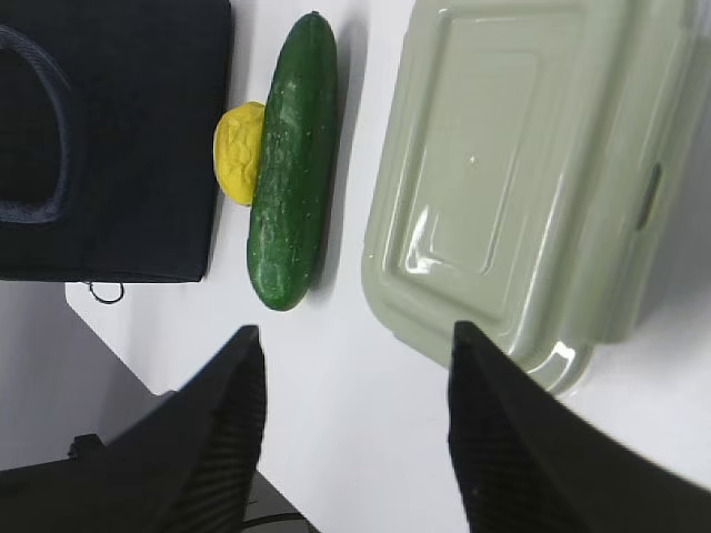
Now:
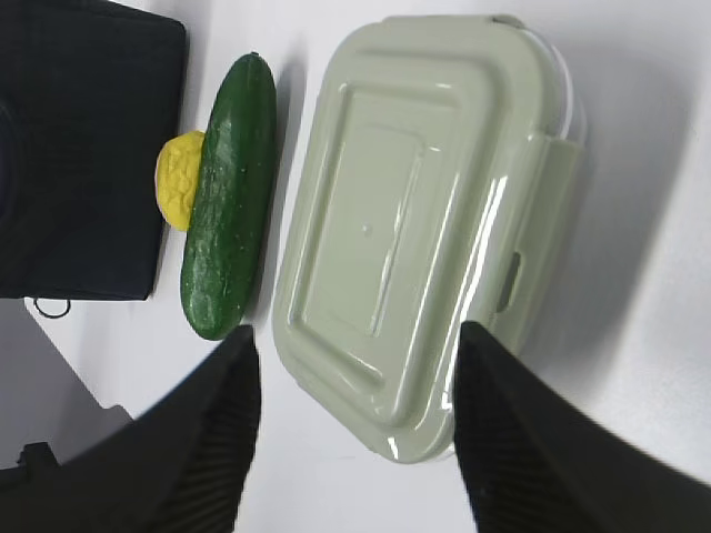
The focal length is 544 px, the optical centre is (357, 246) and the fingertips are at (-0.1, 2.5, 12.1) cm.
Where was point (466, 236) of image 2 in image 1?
[600, 152]
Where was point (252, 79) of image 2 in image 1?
[315, 37]
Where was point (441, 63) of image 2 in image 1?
out of view
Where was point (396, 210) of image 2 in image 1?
[511, 136]
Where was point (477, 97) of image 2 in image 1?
[608, 1]
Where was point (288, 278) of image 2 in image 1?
[380, 227]
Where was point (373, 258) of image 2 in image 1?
[485, 189]
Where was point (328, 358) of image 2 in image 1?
[432, 302]
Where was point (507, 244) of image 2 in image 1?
[647, 155]
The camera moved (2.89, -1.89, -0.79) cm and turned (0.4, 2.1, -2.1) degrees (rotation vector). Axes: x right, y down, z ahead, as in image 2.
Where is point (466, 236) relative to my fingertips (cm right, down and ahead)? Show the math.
In image 1: (600, 152)
Lens distortion: small
Without the rotation = (600, 152) rotated by (-0.4, -2.1, 2.1) degrees = (579, 166)
Disparity in x = 579 − 466 = 113 px
Pixels from centre = 579 − 357 = 222 px
Depth = (focal length × move right − pixels from centre × move ahead) / disparity = (544 × 2.89 − 222 × (-0.79)) / 113 = (1572.16 − (-175.38)) / 113 = 1747.54 / 113 = 15.5 cm
Right of the camera = (x − centre x) × depth / focal length = (466 − 357) × 15.5 / 544 = 3.1 cm
Down from the camera = (y − centre y) × depth / focal length = (236 − 246) × 15.5 / 544 = -0.3 cm
Offset = (right, down, depth) − fingertips = (3.1, -0.3, 15.5) − (-0.1, 2.5, 12.1) = (3.2, -2.8, 3.4) cm
Would the fingertips close on that exact spot? no
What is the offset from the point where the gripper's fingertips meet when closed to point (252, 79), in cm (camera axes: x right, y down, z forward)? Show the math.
In image 1: (315, 37)
Lens distortion: small
Without the rotation = (315, 37) rotated by (-0.4, -2.1, 2.1) degrees = (303, 39)
Disparity in x = 303 − 252 = 51 px
Pixels from centre = 303 − 357 = -54 px
Depth = (focal length × move right − pixels from centre × move ahead) / disparity = (544 × 2.89 − (-54) × (-0.79)) / 51 = (1572.16 − 42.66) / 51 = 1529.5 / 51 = 30.0 cm
Right of the camera = (x − centre x) × depth / focal length = (252 − 357) × 30.0 / 544 = -5.8 cm
Down from the camera = (y − centre y) × depth / focal length = (79 − 246) × 30.0 / 544 = -9.2 cm
Offset = (right, down, depth) − fingertips = (-5.8, -9.2, 30.0) − (-0.1, 2.5, 12.1) = (-5.7, -11.7, 17.9) cm
Would the fingertips close on that exact spot? no
